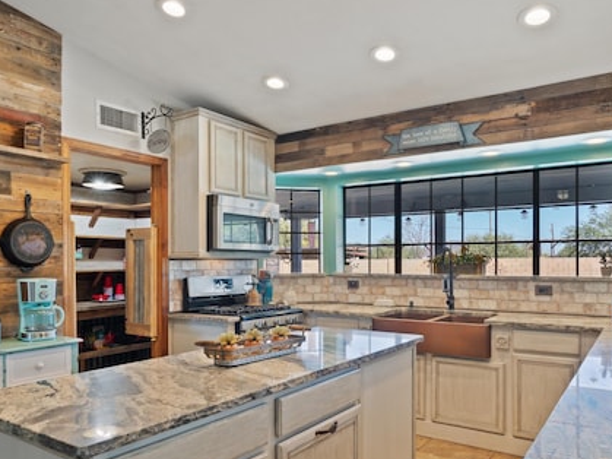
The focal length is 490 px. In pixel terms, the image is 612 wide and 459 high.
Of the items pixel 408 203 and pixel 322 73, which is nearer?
pixel 322 73

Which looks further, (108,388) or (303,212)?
(303,212)

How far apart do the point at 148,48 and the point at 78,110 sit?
668 mm

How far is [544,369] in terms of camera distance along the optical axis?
3.12 m

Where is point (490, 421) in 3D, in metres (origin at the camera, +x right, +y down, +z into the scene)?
(1.26, 1.32, 3.28)

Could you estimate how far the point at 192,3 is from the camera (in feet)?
9.88

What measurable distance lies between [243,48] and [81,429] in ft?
9.13

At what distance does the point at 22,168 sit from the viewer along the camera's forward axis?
331cm

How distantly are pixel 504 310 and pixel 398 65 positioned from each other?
207cm

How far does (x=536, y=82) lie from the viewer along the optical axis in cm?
333

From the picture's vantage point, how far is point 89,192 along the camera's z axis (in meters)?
6.01

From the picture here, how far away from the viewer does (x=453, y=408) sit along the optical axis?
135 inches

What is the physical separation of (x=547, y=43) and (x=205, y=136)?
252cm

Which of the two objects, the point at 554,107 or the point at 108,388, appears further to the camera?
the point at 554,107

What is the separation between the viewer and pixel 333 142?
4344mm

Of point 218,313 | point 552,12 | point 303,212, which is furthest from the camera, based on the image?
point 303,212

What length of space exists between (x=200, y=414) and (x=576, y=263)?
3.45m

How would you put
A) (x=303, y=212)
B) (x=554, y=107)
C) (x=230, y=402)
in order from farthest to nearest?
(x=303, y=212)
(x=554, y=107)
(x=230, y=402)

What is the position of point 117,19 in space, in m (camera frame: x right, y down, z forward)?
(-1.19, -1.32, 3.26)

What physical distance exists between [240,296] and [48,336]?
1.79m

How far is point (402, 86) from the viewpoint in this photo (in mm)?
3609

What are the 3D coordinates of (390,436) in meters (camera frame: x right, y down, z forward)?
(0.41, 1.00, 2.34)

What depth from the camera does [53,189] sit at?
3.45 metres
